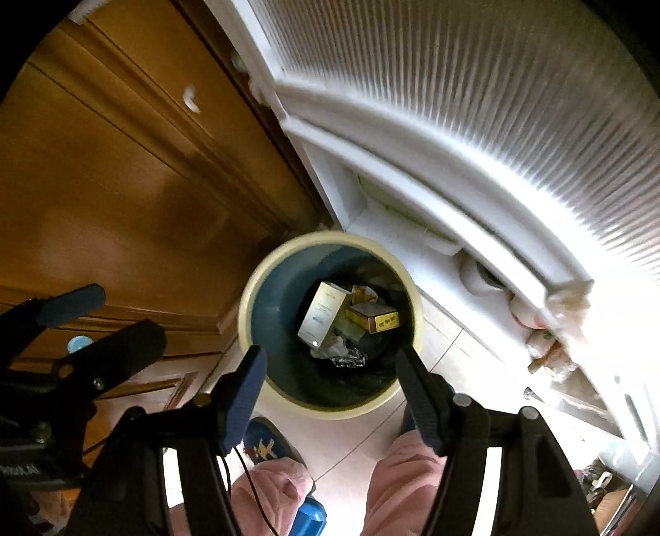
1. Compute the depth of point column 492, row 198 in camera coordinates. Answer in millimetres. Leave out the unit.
95
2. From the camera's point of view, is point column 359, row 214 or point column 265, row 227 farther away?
point column 359, row 214
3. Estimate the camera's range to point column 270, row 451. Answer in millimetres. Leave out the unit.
432
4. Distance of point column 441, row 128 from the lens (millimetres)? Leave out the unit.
91
